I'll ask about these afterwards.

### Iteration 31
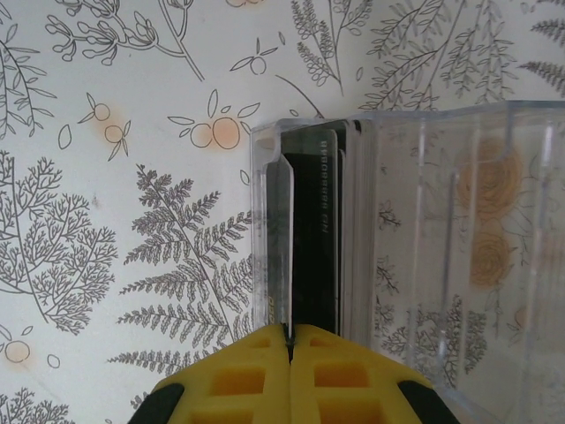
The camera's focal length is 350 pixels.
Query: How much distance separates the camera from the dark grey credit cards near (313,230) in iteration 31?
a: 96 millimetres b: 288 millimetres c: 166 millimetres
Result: a

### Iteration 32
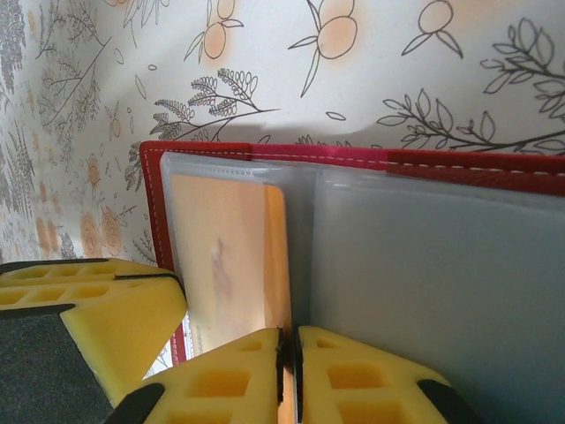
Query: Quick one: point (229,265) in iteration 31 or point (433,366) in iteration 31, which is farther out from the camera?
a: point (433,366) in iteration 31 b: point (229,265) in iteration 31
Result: a
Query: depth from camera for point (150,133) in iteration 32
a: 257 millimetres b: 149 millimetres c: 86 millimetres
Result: b
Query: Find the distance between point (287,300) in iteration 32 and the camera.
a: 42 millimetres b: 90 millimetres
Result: b
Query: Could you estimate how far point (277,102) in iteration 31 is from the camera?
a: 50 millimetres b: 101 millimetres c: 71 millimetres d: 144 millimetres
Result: d
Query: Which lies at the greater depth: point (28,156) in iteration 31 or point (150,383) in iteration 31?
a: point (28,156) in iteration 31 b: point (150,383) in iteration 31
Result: b
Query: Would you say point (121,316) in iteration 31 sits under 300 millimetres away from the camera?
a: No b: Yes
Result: b
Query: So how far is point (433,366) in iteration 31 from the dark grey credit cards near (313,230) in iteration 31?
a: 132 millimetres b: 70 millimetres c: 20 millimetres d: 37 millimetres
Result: a
